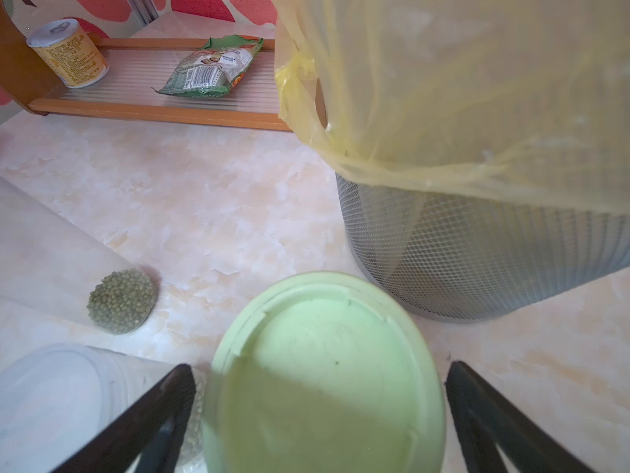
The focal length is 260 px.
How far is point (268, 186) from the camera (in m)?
0.31
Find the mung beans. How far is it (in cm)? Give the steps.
Pixel: (121, 301)
Opposite edges: (103, 279), (147, 318)
Span in the image = √((147 - 103)² + (318 - 279)²) = 59 px
Physical span ≈ 5.2 cm
Depth = focal length × physical span / span in the image = 260 × 5.2 / 59 = 22.9 cm
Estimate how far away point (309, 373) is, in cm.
9.0
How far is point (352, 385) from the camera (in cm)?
8.8
